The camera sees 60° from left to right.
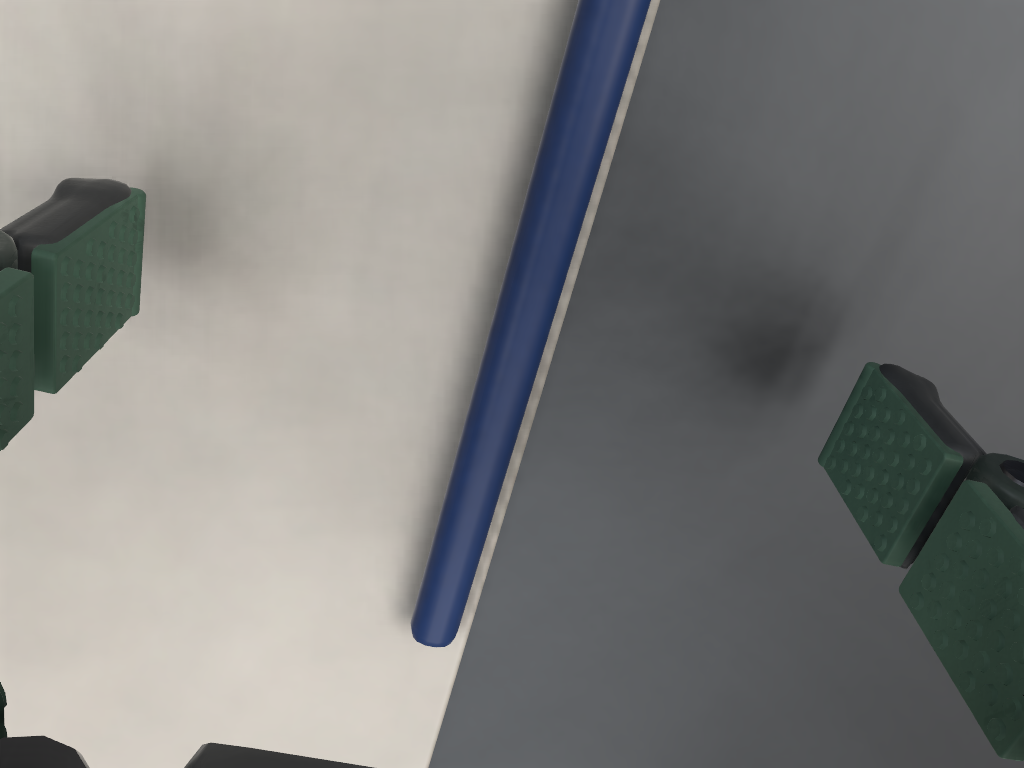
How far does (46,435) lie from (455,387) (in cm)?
9.3

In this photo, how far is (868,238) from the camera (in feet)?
0.59

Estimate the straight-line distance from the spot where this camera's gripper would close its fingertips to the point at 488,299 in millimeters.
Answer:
15

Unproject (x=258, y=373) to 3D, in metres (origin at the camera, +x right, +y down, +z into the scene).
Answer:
(-0.055, -0.002, 0.190)

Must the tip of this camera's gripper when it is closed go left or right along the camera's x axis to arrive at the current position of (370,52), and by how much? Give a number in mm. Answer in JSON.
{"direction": "left", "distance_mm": 25}

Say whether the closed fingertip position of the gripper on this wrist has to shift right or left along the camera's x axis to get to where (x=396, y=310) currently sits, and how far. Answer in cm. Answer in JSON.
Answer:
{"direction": "left", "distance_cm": 2.4}

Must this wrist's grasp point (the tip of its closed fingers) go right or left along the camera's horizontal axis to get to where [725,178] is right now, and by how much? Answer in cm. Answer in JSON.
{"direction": "right", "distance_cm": 4.3}

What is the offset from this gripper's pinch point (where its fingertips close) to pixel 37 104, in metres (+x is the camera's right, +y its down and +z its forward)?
(-0.088, -0.042, -0.007)

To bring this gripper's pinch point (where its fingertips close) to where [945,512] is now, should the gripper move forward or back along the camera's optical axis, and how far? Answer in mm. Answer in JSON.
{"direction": "back", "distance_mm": 29}

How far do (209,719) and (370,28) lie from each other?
0.19 metres

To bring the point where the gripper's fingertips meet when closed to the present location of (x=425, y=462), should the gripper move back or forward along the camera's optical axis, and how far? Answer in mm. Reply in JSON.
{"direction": "forward", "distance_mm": 32}

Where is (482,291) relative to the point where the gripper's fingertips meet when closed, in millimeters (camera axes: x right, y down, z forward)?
(-6, -10, 11)

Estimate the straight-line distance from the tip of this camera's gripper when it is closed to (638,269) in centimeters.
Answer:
3.3

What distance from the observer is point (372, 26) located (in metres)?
0.16

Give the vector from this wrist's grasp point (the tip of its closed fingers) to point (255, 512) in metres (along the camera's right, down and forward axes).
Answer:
(-0.060, 0.040, 0.038)

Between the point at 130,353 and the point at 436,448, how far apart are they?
69 millimetres

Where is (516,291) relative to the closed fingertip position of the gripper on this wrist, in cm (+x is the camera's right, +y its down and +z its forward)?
(0.1, -0.9, 0.1)

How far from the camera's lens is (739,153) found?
17.1 cm

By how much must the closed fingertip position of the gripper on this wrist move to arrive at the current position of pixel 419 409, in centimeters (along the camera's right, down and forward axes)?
(-2.0, 1.5, 2.5)

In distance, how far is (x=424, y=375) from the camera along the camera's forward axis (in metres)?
0.19
